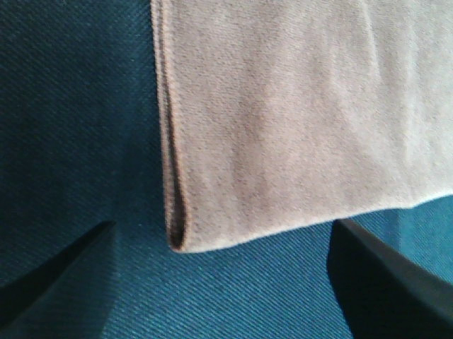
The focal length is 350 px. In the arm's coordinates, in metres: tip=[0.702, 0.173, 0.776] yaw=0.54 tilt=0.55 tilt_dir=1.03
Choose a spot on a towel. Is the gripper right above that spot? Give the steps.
Towel: at (297, 120)
Going straight down, the gripper lands at: (178, 213)
Error right in the picture ≈ 0.072 m
Error up in the picture ≈ 0.042 m
Picture right, in the arm's axes = (cos(yaw), sin(yaw)) = (cos(0.54), sin(0.54)) = (0.858, 0.514)
Picture up, in the arm's axes = (-sin(yaw), cos(yaw)) = (-0.514, 0.858)
Move = error right × picture right + error up × picture up = 0.072 × (0.858, 0.514) + 0.042 × (-0.514, 0.858) = (0.040, 0.073) m
Goal = tip + move = (0.702, 0.173) + (0.040, 0.073) = (0.742, 0.246) m
Length of the move = √(0.040² + 0.073²) = 0.083 m
Lined up (within 0.02 m)? 0.083 ≥ 0.02, so no
